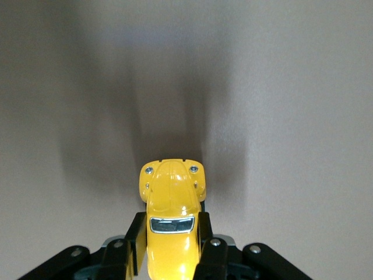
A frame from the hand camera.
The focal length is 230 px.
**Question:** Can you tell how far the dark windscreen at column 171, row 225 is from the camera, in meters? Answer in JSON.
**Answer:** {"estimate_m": 0.137}

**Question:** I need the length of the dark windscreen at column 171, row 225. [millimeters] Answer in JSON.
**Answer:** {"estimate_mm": 26}

